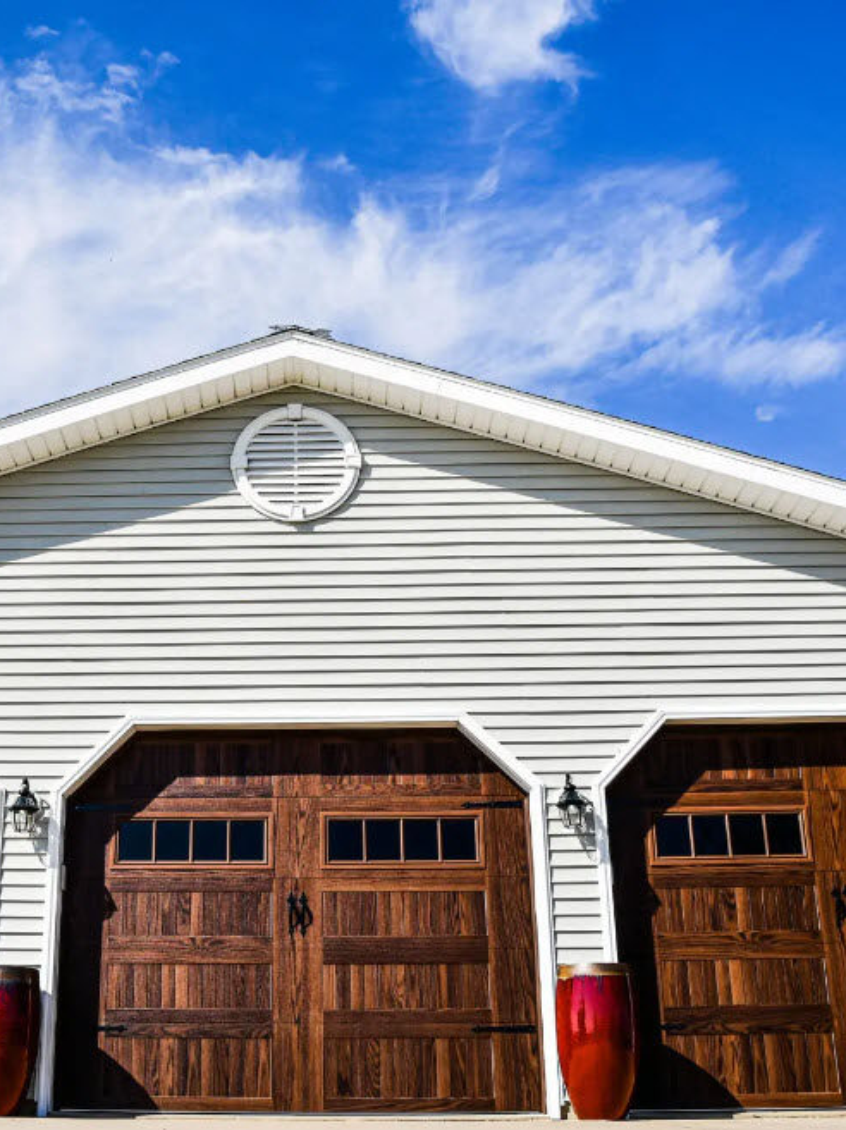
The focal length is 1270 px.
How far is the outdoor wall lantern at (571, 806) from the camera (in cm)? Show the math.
Endpoints: (568, 773), (582, 833)
Real span ≈ 34.8 cm
Span in the image = √((582 - 568)² + (833 - 773)²) = 62 px
Depth = focal length × real span / span in the image = 1270 × 34.8 / 62 = 712.8 cm
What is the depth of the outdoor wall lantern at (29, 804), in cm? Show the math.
Endpoints: (26, 778), (26, 837)
Real span ≈ 34.6 cm
Span in the image = 837 - 778 = 59 px
Depth = focal length × real span / span in the image = 1270 × 34.6 / 59 = 744.8 cm
